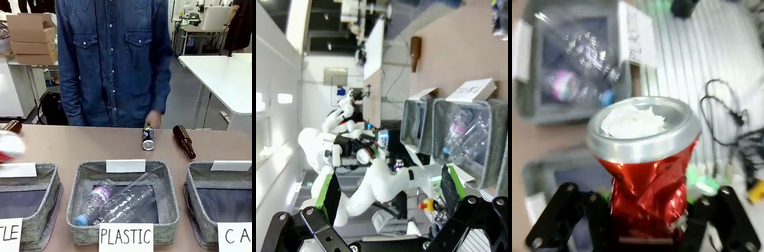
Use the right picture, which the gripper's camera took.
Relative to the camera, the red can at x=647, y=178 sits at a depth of 0.09m.
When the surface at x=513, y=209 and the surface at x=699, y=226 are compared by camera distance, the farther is the surface at x=513, y=209.
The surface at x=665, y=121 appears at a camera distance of 0.11m.
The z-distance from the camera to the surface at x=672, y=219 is 0.10m.
